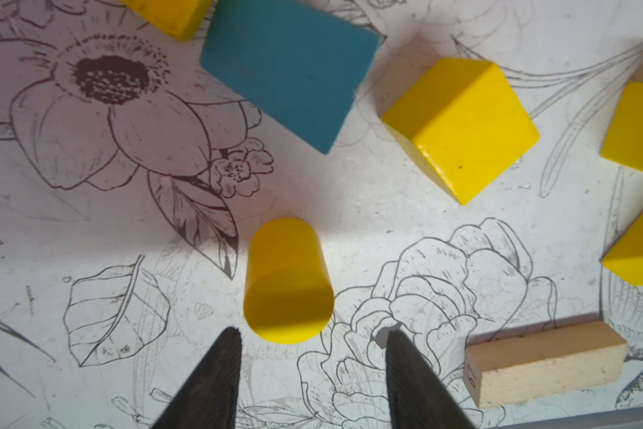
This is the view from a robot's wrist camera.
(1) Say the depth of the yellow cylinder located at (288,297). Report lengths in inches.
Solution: About 4.0 in.
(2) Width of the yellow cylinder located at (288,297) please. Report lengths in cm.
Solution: Roughly 2.7 cm.
